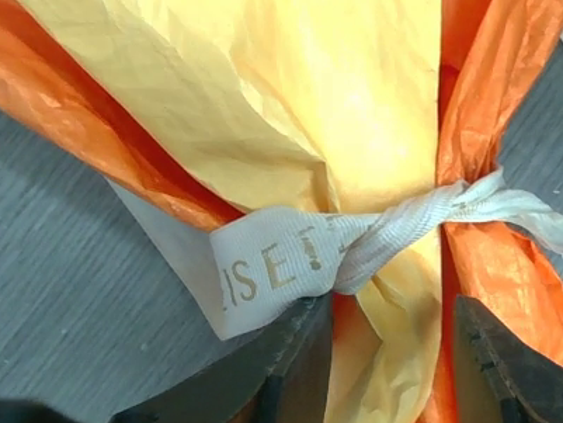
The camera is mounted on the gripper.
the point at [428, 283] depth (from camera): 0.146 meters
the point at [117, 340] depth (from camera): 0.201 meters
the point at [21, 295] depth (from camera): 0.199 meters
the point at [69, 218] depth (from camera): 0.199 meters
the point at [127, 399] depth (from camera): 0.202 meters
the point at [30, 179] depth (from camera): 0.198 meters
